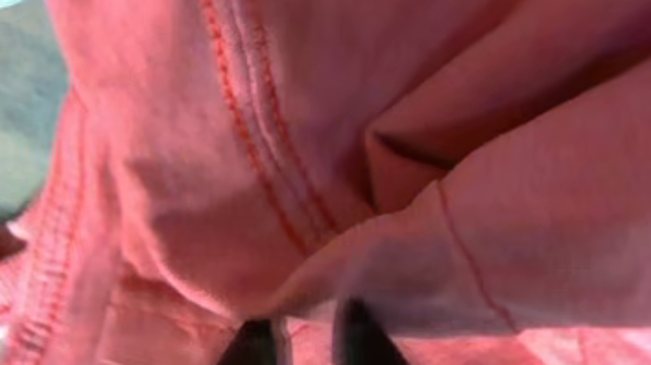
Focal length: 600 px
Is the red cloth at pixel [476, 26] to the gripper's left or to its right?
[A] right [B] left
[A]
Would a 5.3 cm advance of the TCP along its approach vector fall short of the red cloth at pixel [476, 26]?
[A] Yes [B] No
[B]
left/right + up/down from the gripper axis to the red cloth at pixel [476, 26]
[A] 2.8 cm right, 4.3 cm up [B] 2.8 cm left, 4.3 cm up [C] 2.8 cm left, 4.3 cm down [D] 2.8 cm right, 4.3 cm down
[A]
